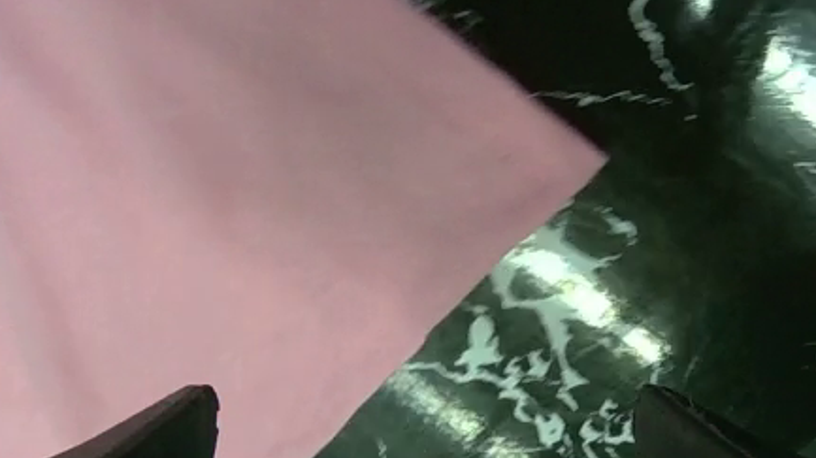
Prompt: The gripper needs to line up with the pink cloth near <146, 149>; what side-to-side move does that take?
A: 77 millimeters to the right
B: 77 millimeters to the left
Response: B

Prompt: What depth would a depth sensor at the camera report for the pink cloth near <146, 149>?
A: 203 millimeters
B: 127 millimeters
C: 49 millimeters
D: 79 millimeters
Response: A

